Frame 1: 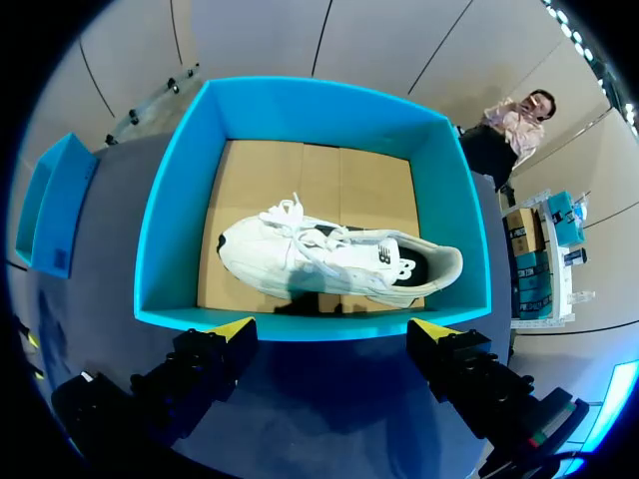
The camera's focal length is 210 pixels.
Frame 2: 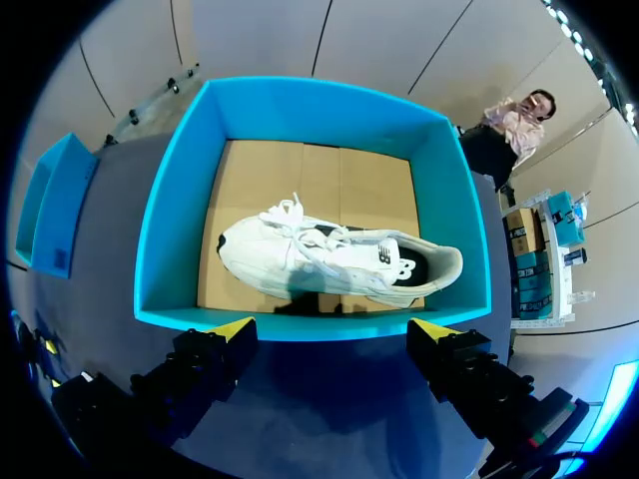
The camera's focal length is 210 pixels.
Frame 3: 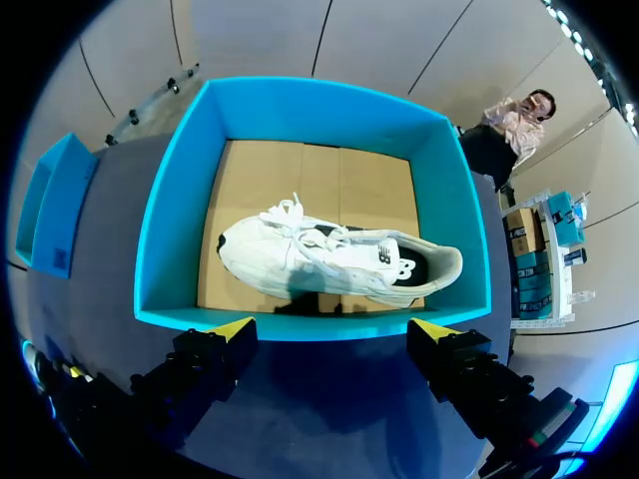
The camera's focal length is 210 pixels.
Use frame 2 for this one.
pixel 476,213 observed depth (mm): 224
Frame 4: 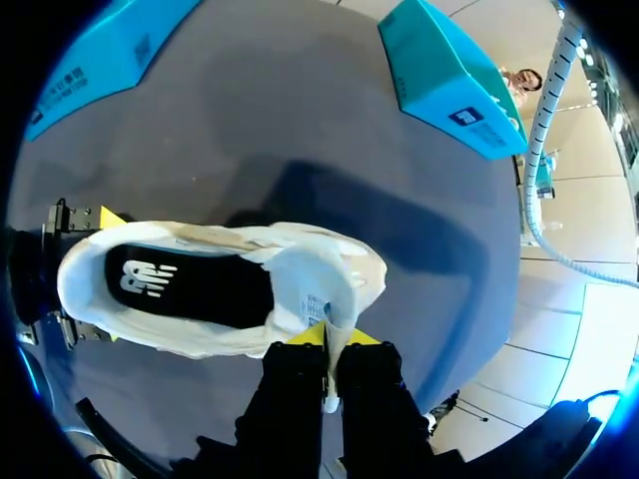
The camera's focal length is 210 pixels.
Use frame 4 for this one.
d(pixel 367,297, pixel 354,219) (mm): 101
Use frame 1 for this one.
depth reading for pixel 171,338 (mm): 224
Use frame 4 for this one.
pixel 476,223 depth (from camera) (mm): 385
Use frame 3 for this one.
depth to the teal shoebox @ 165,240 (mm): 166
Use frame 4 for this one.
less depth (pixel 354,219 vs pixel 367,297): pixel 367,297
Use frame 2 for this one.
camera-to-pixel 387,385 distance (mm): 278
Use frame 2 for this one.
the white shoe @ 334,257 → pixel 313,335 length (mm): 82
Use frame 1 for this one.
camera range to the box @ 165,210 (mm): 162
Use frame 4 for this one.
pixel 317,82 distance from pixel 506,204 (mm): 637
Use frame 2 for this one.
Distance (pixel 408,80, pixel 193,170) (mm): 1780
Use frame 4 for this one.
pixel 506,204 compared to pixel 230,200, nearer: pixel 230,200
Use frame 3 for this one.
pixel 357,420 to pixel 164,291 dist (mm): 333
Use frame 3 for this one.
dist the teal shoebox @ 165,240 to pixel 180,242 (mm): 36
